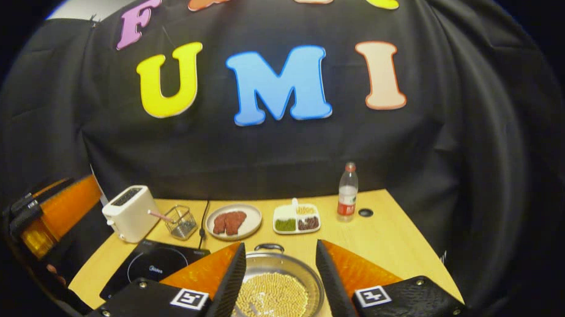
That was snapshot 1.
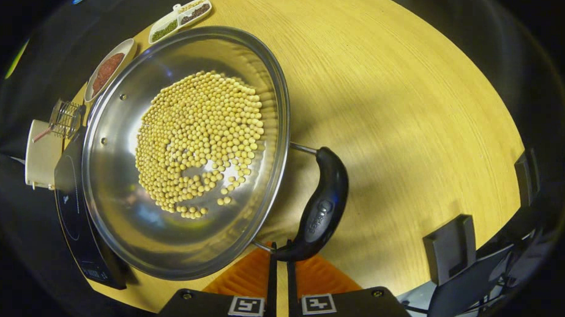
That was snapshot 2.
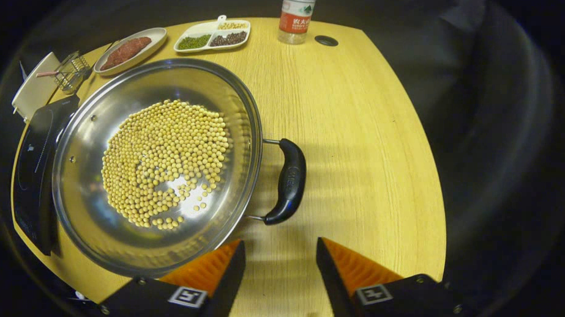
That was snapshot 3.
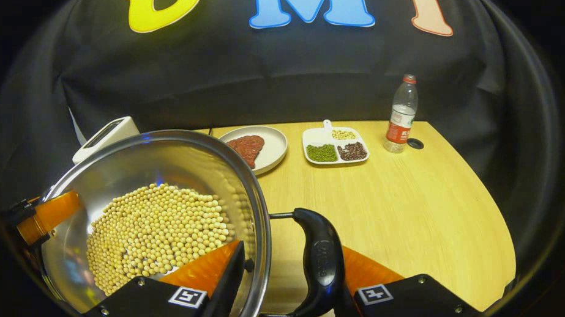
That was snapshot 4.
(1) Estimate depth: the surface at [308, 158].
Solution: ~44.6 centimeters
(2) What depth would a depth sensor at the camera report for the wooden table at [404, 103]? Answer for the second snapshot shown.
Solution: ~16.8 centimeters
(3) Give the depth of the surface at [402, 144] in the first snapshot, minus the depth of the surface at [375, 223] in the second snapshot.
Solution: 50.9 centimeters
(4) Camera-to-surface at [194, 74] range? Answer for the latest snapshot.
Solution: ~49.6 centimeters
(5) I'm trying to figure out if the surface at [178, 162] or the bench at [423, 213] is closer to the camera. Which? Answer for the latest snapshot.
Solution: the surface at [178, 162]
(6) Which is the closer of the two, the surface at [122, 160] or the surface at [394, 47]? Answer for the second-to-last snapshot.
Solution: the surface at [122, 160]
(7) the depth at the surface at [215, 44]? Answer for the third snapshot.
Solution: ~31.0 centimeters
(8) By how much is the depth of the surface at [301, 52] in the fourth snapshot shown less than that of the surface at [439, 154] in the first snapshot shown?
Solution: 15.2 centimeters
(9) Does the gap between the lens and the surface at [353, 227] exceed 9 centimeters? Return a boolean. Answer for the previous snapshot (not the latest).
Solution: true
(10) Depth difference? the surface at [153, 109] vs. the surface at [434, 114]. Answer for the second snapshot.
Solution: ~4.9 centimeters
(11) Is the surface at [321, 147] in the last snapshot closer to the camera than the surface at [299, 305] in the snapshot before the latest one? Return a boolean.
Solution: false
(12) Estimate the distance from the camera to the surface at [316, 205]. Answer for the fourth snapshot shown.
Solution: ~35.4 centimeters
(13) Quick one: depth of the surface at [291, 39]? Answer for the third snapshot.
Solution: ~33.4 centimeters
